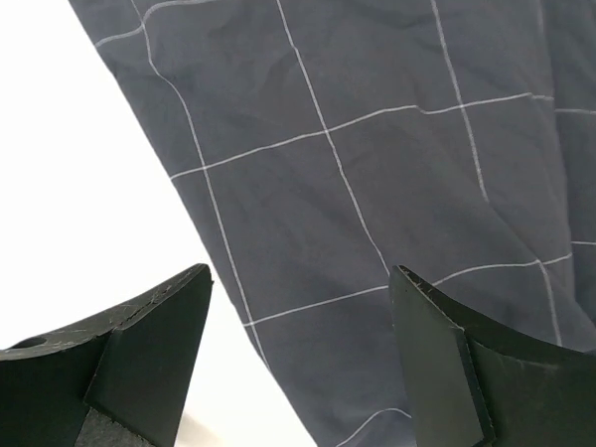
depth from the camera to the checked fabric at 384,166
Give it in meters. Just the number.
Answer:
0.236
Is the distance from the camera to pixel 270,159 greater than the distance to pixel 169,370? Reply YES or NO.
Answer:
YES
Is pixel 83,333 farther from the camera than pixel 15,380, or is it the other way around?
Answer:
pixel 83,333
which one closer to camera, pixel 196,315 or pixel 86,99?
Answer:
pixel 196,315
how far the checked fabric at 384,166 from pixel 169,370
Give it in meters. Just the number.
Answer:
0.172
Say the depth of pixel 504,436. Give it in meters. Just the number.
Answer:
0.062
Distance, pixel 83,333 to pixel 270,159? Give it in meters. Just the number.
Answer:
0.176
